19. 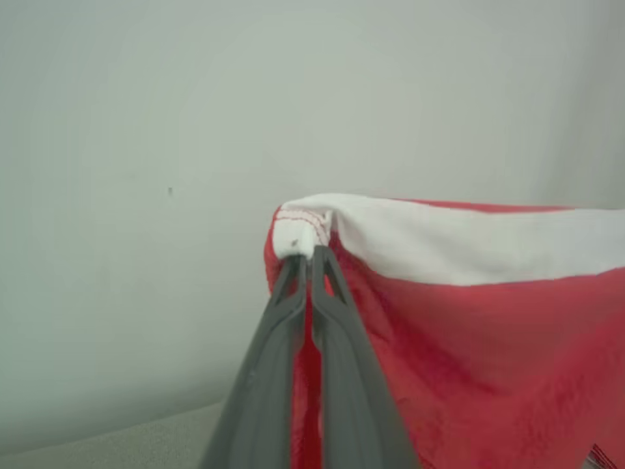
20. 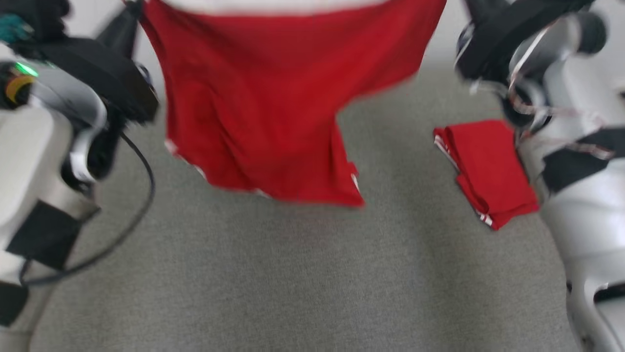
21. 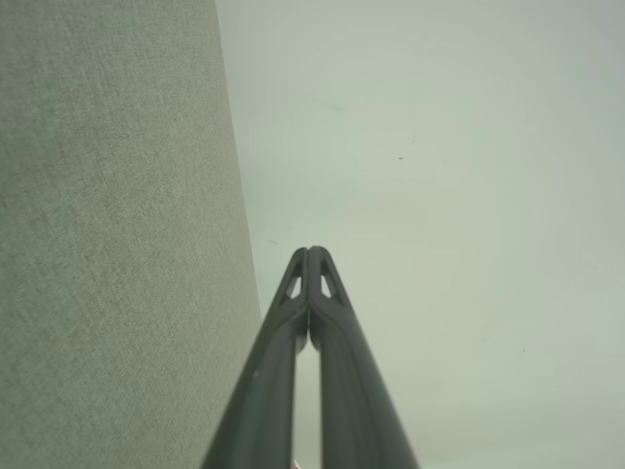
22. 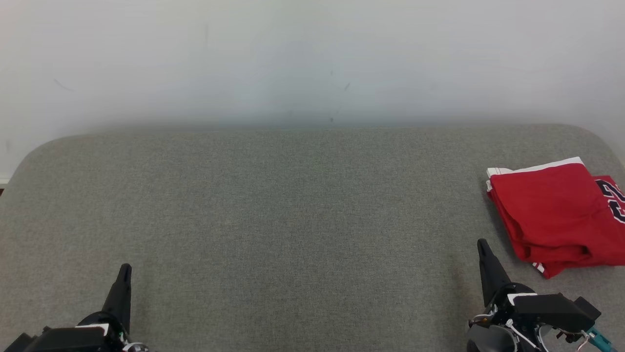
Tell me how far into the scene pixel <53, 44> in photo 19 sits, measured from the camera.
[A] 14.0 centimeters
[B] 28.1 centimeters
[B]
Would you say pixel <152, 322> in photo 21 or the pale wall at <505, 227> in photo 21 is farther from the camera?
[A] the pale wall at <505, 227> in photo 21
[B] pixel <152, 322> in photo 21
[A]
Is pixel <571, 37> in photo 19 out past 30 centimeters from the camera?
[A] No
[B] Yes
[B]
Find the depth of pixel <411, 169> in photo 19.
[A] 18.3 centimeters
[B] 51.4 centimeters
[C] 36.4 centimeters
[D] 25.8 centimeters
[B]
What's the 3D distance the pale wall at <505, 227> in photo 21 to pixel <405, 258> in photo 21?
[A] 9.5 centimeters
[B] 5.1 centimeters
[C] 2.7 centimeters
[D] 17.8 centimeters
[D]
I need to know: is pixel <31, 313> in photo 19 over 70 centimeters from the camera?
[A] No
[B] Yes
[A]
